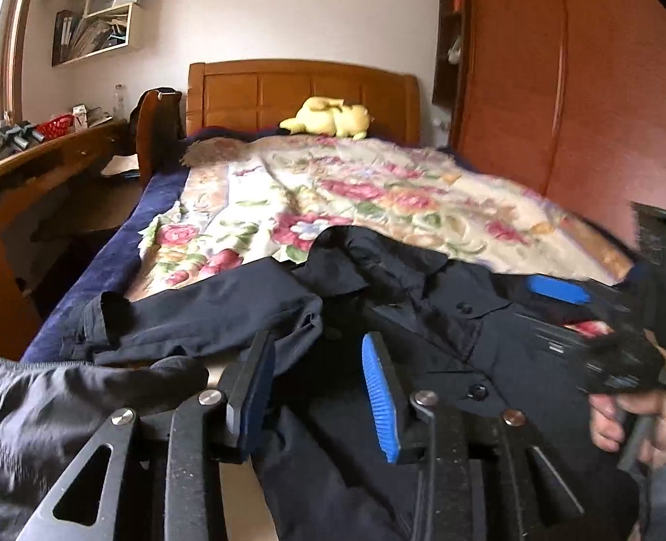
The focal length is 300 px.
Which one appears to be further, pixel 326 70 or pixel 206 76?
pixel 326 70

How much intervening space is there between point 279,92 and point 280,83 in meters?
0.055

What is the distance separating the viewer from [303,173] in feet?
3.377

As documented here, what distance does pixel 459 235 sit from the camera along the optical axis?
68.3 centimetres

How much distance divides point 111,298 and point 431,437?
406 millimetres

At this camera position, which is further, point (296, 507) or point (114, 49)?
point (114, 49)

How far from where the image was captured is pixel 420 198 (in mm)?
888

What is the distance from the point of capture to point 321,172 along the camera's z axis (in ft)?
3.503

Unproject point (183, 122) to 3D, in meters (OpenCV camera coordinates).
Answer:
(-0.829, -0.830, 1.395)

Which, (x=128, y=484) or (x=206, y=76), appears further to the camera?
(x=206, y=76)

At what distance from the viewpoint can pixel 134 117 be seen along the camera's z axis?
122.9 cm

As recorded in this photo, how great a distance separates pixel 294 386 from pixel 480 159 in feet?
5.017

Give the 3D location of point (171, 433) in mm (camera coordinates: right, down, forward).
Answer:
(-37, 38, 55)

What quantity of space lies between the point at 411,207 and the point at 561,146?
778mm

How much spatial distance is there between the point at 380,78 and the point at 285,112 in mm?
630

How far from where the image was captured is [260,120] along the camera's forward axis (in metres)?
1.472

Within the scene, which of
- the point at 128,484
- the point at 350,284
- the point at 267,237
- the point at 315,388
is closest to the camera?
the point at 128,484

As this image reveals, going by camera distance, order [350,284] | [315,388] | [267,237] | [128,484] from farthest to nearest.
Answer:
[267,237] > [350,284] > [315,388] > [128,484]

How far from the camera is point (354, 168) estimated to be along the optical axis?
113.3cm

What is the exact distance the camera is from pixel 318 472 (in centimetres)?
20.2

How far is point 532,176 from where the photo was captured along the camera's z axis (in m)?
1.063

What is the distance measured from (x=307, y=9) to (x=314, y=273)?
174.0 centimetres

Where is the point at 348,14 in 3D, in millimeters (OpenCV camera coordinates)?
(116, -1539, 1328)
